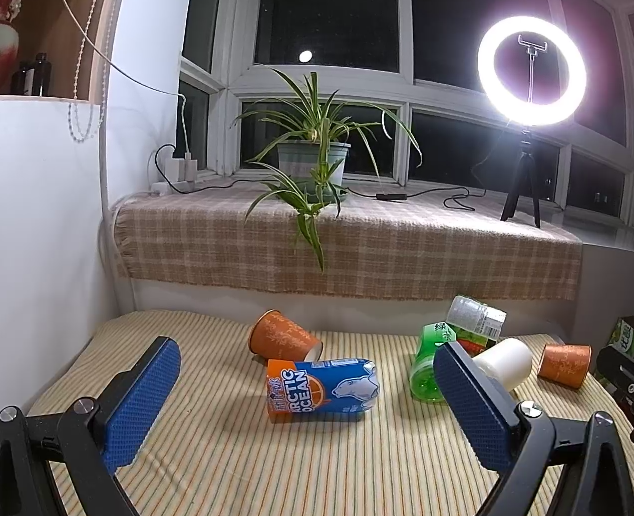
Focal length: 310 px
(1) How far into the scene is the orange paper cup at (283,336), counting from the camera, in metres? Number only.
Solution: 0.393
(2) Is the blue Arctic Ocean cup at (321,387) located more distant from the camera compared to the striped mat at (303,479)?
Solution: yes
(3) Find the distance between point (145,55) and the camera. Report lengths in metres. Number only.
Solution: 0.489
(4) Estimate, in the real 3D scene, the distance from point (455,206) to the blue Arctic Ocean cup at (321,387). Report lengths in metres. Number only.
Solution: 0.580
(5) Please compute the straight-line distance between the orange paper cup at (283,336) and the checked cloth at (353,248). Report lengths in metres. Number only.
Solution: 0.181
